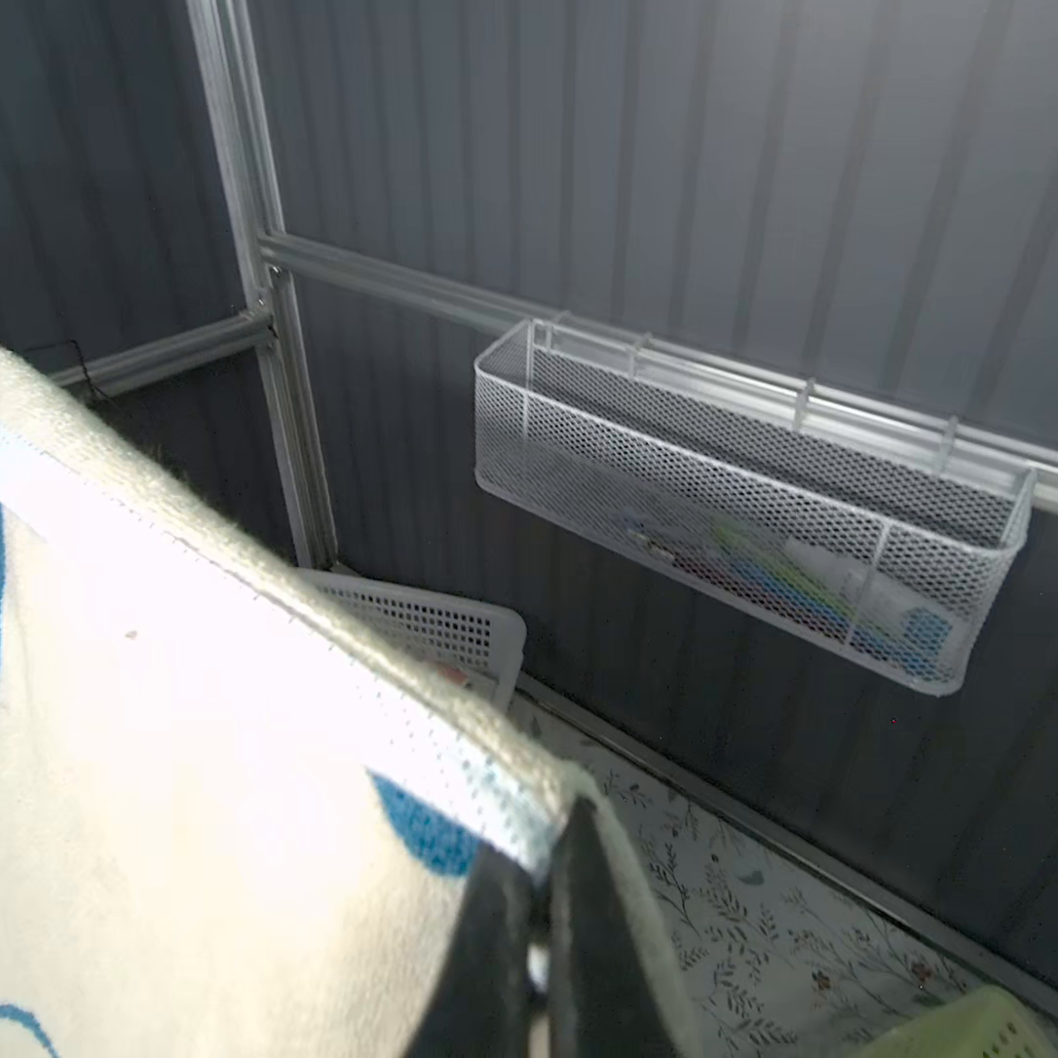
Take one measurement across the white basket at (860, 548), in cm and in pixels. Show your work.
Real size ≈ 38.5 cm
Edge pixels: (476, 408), (998, 586)
Size in pixels = √((998 - 476)² + (586 - 408)²) = 552 px
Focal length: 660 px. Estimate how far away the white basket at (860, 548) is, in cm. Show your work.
Depth = focal length × real size / size in pixels = 660 × 38.5 / 552 = 46.0 cm
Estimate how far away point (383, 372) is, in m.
0.809
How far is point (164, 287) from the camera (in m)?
0.756
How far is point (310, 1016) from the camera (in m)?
0.126
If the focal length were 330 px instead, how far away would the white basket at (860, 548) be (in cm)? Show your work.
Depth = focal length × real size / size in pixels = 330 × 38.5 / 552 = 23.0 cm
